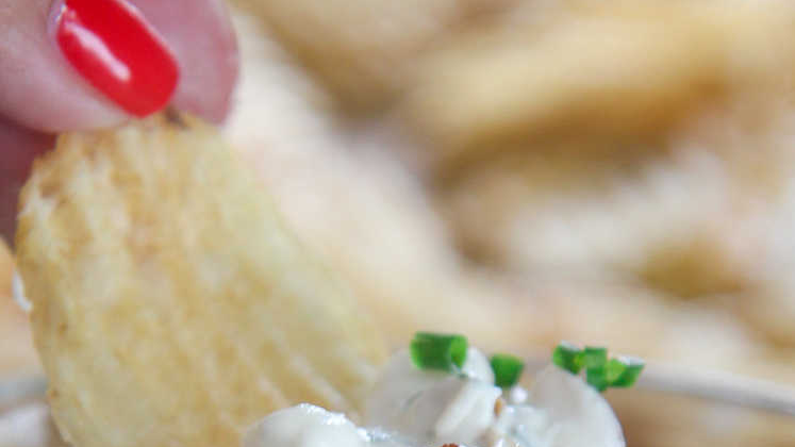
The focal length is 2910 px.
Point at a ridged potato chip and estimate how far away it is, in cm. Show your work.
Location: (175, 299)
Edge pixels: (55, 146), (263, 414)
Size in pixels = sqrt((263 - 55)^2 + (414 - 146)^2) = 339 px
Real size: about 3.2 cm
Distance from the camera = focal length * real size / size in pixels = 2910 * 3.2 / 339 = 27.5 cm
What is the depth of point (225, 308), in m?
0.28
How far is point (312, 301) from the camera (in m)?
0.28
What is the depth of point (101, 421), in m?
0.27
